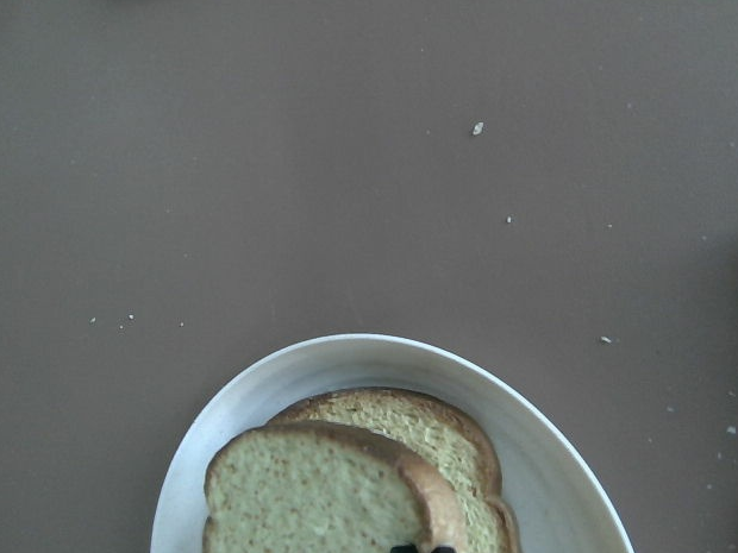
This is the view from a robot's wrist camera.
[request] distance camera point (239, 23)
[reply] Roughly 29.4 centimetres.
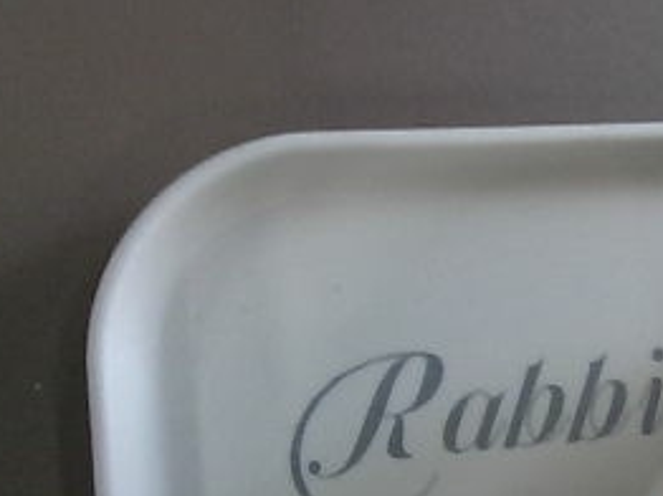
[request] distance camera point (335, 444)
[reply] Roughly 19.5 centimetres.
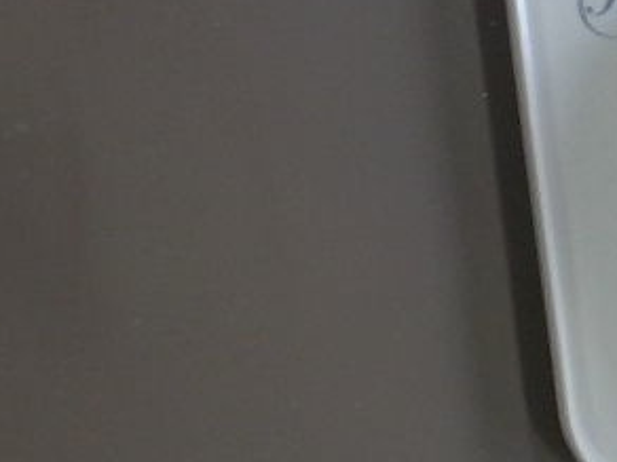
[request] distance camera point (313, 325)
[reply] Roughly 30.0 centimetres.
